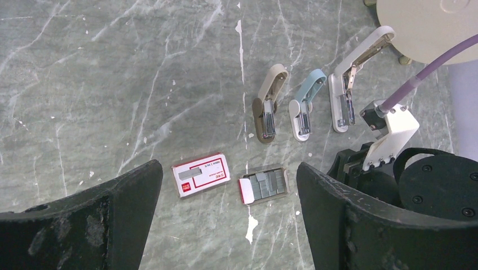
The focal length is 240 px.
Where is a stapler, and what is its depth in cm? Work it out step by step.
Location: (301, 103)
Opposite edges: (294, 136), (313, 70)
Size in pixels = √((313 − 294)² + (136 − 70)²) = 69 px
Actual size ≈ 10.4 cm
Distance = focal length × actual size ÷ size in pixels = 240 × 10.4 ÷ 69 = 36.2 cm
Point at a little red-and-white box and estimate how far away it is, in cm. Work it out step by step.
Location: (203, 172)
Opposite edges: (176, 182), (227, 167)
Size in pixels = √((227 − 176)² + (182 − 167)²) = 53 px
Actual size ≈ 6.6 cm
Distance = focal length × actual size ÷ size in pixels = 240 × 6.6 ÷ 53 = 29.9 cm
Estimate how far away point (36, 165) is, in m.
0.246
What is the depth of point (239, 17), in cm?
36.9
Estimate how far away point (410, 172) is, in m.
0.186
